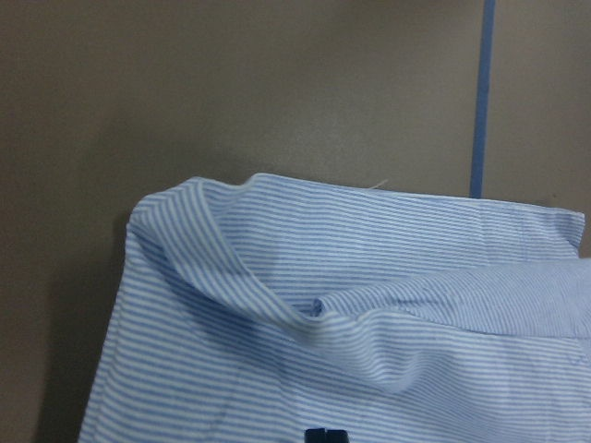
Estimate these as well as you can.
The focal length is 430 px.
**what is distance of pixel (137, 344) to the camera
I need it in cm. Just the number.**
15.8

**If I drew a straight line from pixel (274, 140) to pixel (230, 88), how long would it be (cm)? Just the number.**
3.3

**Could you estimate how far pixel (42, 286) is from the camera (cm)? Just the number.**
16.2

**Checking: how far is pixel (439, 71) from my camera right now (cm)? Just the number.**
26.8

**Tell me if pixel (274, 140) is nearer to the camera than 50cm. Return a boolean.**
True

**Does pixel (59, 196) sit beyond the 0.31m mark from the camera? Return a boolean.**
False

